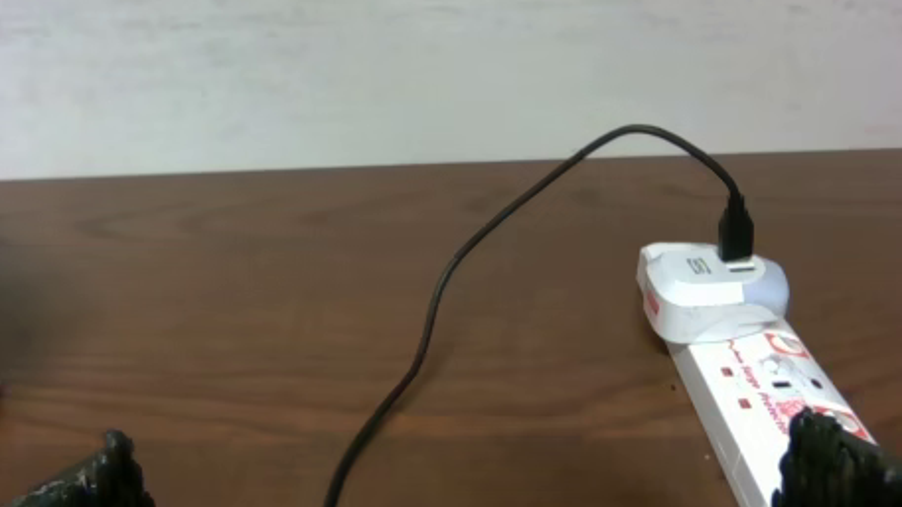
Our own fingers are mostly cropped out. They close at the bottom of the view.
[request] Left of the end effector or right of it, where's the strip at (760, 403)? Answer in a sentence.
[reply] To grasp the strip at (760, 403), the jaws have to slide right.
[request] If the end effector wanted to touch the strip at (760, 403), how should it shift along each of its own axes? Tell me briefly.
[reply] It's 14.2 cm right, 10.9 cm down and 16.8 cm forward.
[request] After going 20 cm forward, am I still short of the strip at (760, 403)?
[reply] No
